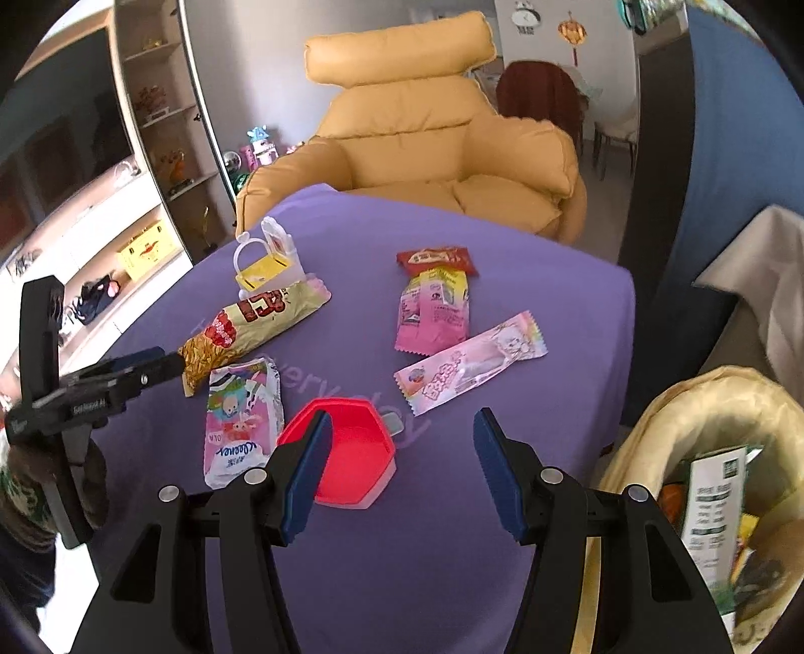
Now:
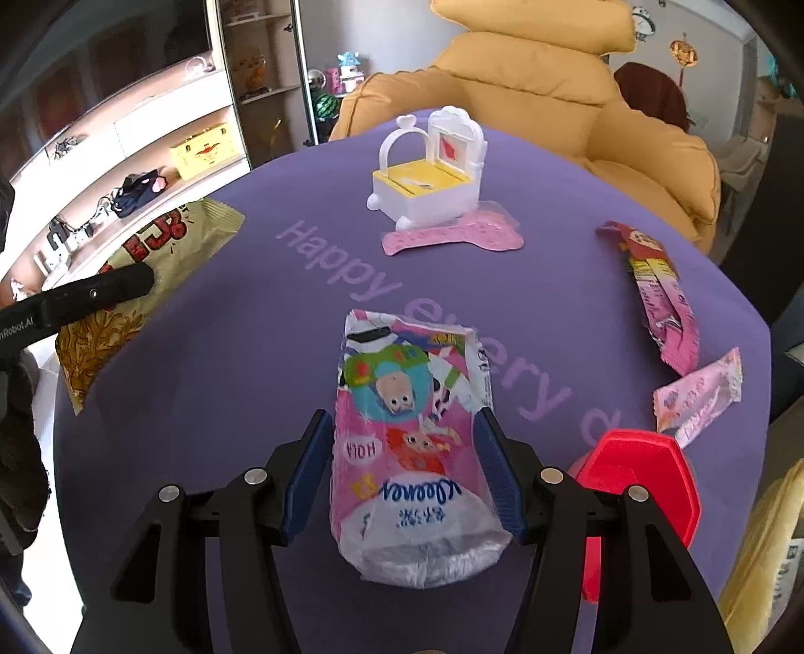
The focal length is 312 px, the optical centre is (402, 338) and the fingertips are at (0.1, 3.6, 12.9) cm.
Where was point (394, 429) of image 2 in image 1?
[228, 423]
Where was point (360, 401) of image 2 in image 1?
[216, 414]
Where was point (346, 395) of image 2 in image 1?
[210, 414]
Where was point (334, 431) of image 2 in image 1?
[209, 431]
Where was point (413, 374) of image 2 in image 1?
[238, 392]
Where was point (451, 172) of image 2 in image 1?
[281, 260]
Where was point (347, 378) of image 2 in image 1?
[211, 406]
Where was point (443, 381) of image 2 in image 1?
[251, 391]
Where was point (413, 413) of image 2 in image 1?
[237, 412]
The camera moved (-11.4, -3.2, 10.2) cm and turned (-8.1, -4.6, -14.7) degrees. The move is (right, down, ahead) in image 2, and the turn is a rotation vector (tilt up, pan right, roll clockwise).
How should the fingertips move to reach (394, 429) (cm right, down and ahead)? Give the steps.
Match in image 1: (228, 423)
Lens distortion: too large to triangulate
Depth ≈ 11.0 cm
Right of the camera = (x − centre x) × depth / focal length = (394 − 402) × 11.0 / 312 = -0.3 cm
Down from the camera = (y − centre y) × depth / focal length = (429 − 338) × 11.0 / 312 = 3.2 cm
From the fingertips = (right, down, depth) − fingertips = (-0.3, 3.2, 11.0) − (0.1, 3.6, 12.9) = (-0.4, -0.4, -1.9) cm
Between the fingers? yes
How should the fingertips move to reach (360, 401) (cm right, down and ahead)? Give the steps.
Match in image 1: (216, 414)
Lens distortion: too large to triangulate
Depth ≈ 11.6 cm
Right of the camera = (x − centre x) × depth / focal length = (360 − 402) × 11.6 / 312 = -1.6 cm
Down from the camera = (y − centre y) × depth / focal length = (401 − 338) × 11.6 / 312 = 2.3 cm
From the fingertips = (right, down, depth) − fingertips = (-1.6, 2.3, 11.6) − (0.1, 3.6, 12.9) = (-1.7, -1.3, -1.3) cm
Between the fingers? maybe
